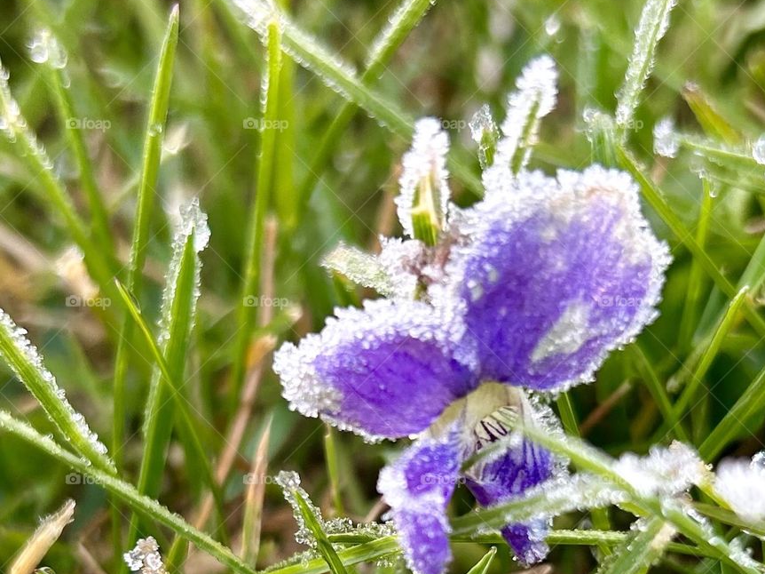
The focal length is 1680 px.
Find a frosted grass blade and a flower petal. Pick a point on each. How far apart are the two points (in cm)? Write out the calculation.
Frosted grass blade: pixel (649, 36), depth: about 8.8 cm
Flower petal: pixel (556, 276), depth: about 7.4 cm
Difference in the image plane: about 1.5 cm
Depth difference = 8.8 - 7.4 = 1.4 cm
Straight-line distance = sqrt(difference in the image plane^2 + depth difference^2) = sqrt(1.5^2 + 1.4^2) = 2.1 cm
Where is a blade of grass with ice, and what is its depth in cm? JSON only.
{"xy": [143, 218], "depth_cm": 9.1}
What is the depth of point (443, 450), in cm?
7.5
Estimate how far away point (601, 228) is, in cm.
7.3
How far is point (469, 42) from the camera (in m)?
0.120
